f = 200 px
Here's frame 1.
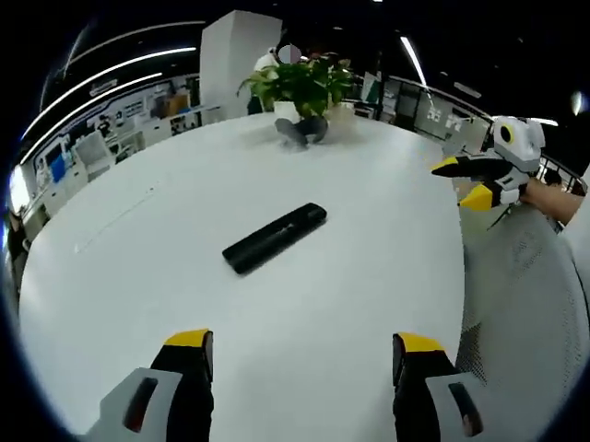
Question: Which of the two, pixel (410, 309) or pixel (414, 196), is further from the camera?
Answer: Pixel (414, 196)

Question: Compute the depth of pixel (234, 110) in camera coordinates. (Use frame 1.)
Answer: 2.15 m

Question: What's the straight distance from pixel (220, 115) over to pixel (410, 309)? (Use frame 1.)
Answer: 3.10 m

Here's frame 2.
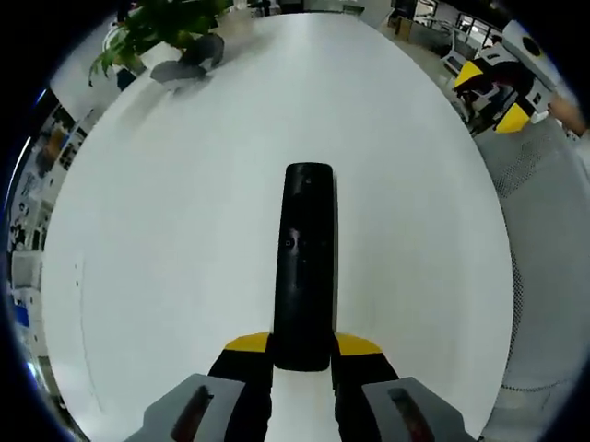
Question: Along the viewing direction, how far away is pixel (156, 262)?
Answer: 0.14 m

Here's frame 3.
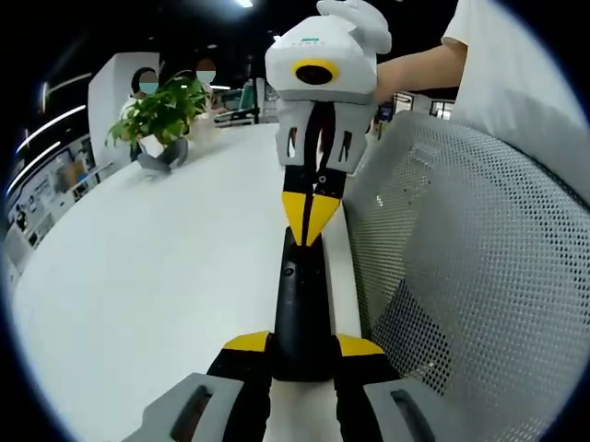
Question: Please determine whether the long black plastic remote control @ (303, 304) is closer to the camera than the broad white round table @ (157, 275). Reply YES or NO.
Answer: YES

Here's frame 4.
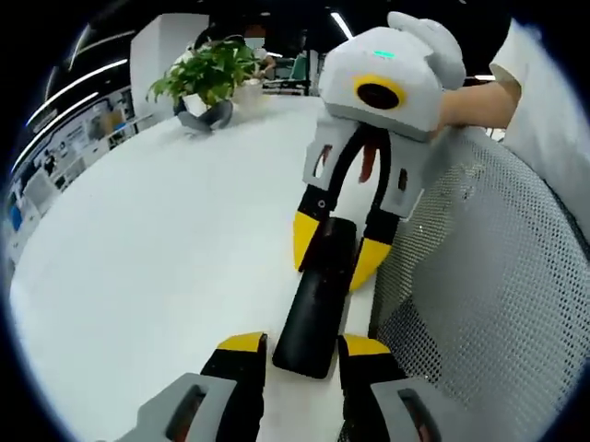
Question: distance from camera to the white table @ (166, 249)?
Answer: 0.18 m

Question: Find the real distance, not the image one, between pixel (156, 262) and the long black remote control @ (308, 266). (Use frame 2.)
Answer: 0.15 m

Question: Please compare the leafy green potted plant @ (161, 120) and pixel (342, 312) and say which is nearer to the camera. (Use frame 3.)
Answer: Pixel (342, 312)

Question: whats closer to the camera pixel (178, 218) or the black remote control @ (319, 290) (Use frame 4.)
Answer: The black remote control @ (319, 290)

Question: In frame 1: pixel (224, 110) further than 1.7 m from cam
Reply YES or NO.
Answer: YES

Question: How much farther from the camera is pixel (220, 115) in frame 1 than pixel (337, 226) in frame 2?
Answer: 2.11 m

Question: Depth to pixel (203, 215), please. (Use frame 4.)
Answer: 0.22 m

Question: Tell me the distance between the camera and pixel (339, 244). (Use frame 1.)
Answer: 0.25 m

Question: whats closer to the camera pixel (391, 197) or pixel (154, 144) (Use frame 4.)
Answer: Pixel (391, 197)

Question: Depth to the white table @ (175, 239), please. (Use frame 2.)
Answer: 0.15 m

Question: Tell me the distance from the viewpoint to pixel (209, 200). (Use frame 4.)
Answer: 0.24 m

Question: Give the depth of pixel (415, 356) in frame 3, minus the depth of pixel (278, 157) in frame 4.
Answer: -0.22 m

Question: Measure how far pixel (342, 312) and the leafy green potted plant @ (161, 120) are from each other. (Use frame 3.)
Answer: 0.67 m

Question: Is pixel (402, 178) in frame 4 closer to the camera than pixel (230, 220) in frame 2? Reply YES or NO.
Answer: YES

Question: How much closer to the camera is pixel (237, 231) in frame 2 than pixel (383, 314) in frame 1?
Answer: 0.03 m

